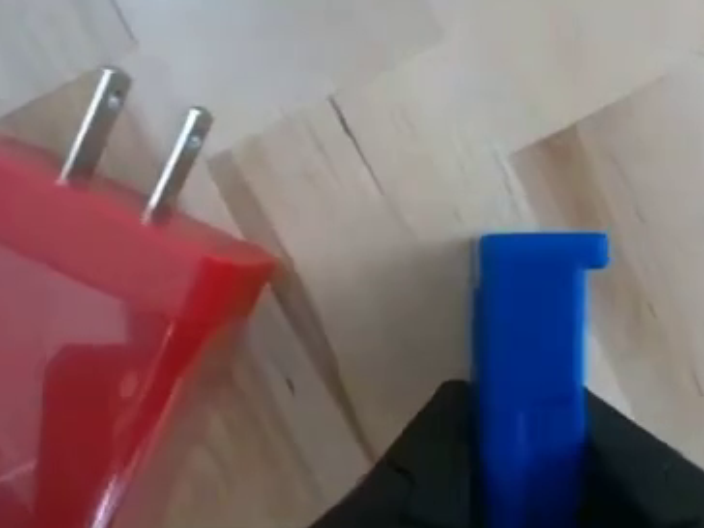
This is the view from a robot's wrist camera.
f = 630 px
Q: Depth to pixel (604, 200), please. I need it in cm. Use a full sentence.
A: The camera sees pixel (604, 200) at a depth of 9.2cm.
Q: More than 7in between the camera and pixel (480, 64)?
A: no
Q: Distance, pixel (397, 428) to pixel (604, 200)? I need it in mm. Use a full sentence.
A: Pixel (397, 428) and pixel (604, 200) are 48mm apart.
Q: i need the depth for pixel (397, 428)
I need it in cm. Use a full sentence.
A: Relative to the camera, pixel (397, 428) sits at a depth of 9.8cm.
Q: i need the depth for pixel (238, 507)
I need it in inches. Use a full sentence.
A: The z-distance from the camera to pixel (238, 507) is 4.0in.
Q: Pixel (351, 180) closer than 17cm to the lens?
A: yes
